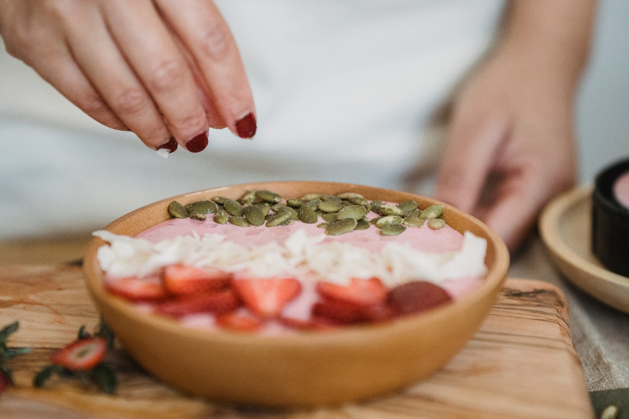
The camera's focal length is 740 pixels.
the spot at (248,287) or the spot at (54,317) farther away - the spot at (54,317)
range to the ceramic bowl located at (300,351) - 255 mm
the smoothie bowl located at (291,329) depth - 275 mm
camera depth of the sliced strawberry located at (199,304) - 286 mm
the spot at (221,302) depth estimate - 288 mm
the spot at (345,301) observed depth - 283 mm
